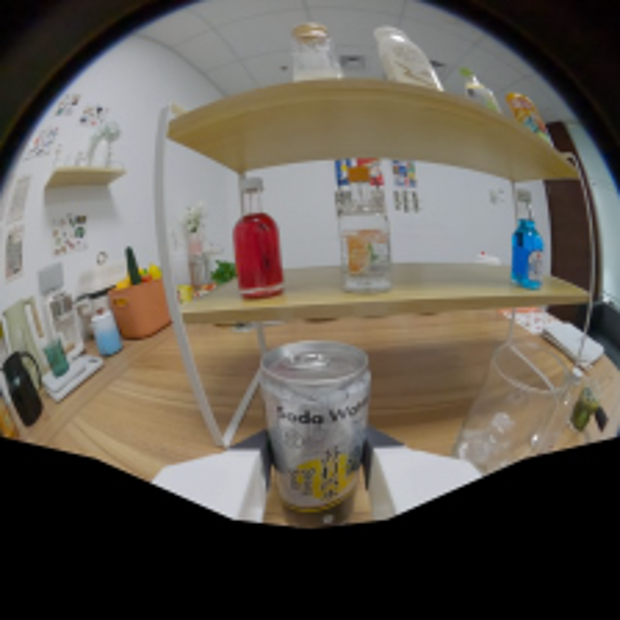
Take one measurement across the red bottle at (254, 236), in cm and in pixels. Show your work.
Actual size ≈ 3.7 cm
Edges: (232, 239), (279, 233)
Apparent size = √((279 − 232)² + (239 − 233)²) = 47 px
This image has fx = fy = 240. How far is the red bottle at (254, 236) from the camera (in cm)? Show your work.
Distance = focal length × actual size / apparent size = 240 × 3.7 / 47 = 18.9 cm
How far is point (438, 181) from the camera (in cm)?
163.6
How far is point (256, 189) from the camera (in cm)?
17.3
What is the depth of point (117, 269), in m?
0.590
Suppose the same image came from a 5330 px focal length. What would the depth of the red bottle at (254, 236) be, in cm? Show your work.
Distance = focal length × actual size / apparent size = 5330 × 3.7 / 47 = 419.6 cm
